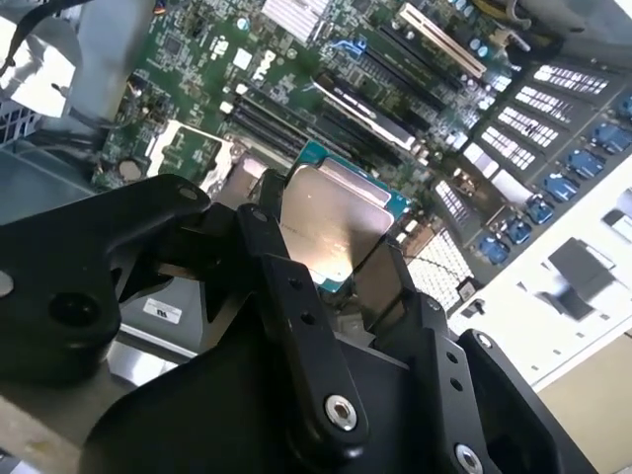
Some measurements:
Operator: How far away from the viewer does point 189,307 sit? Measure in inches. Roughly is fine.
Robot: 14 in
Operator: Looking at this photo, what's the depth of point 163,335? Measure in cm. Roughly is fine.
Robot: 30 cm
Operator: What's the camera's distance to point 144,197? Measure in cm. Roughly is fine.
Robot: 9 cm
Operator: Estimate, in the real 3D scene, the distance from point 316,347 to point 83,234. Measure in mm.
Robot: 50 mm
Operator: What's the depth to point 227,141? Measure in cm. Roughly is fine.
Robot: 36 cm
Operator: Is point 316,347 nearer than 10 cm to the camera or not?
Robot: yep
